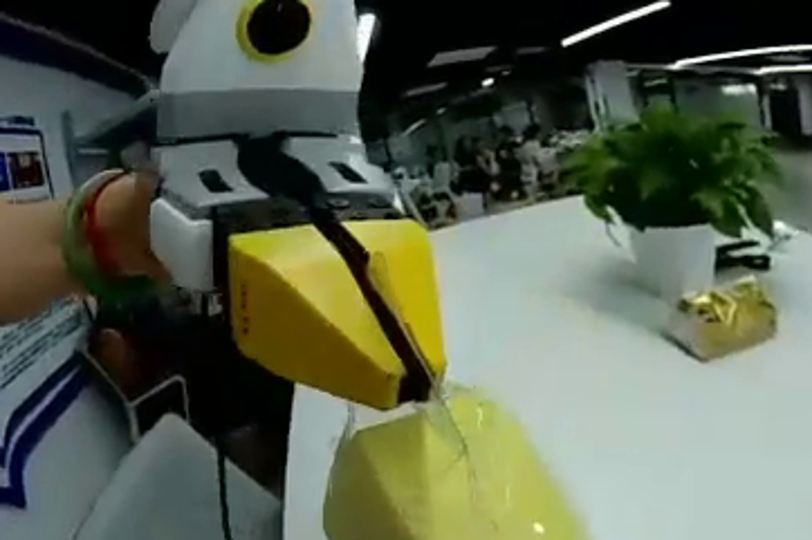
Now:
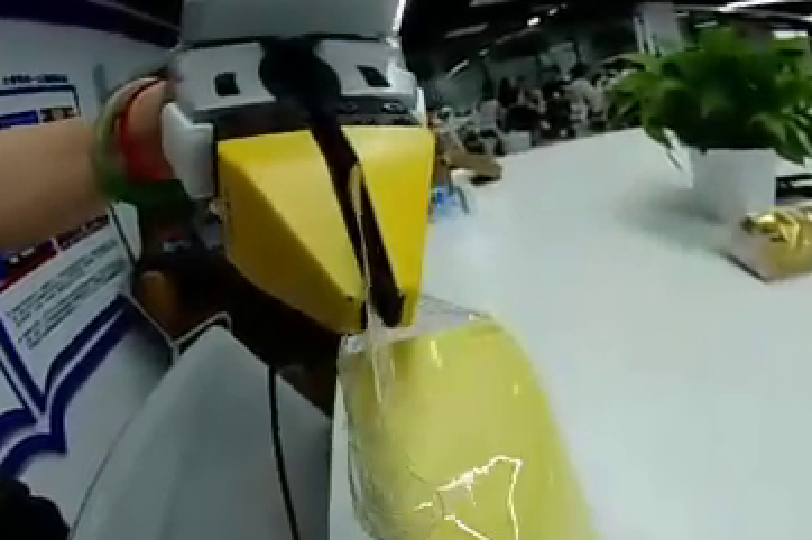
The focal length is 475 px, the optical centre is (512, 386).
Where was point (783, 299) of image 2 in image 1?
[721, 376]
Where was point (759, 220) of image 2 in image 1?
[695, 301]
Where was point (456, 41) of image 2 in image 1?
[414, 100]
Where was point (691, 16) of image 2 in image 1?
[642, 75]
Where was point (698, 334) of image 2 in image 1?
[633, 420]
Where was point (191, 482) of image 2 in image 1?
out of view
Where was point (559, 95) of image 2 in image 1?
[511, 156]
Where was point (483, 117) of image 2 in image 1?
[436, 179]
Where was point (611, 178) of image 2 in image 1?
[556, 250]
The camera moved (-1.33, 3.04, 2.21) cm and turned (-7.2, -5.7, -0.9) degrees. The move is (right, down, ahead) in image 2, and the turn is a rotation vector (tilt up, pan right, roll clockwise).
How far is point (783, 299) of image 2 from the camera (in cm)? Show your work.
Same point in image 1: (721, 376)
Lens distortion: too large to triangulate
Depth by eye ≈ 48.4 cm
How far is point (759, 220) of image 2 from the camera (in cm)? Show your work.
Same point in image 1: (695, 301)
Lens distortion: too large to triangulate
Depth by eye ≈ 50.7 cm
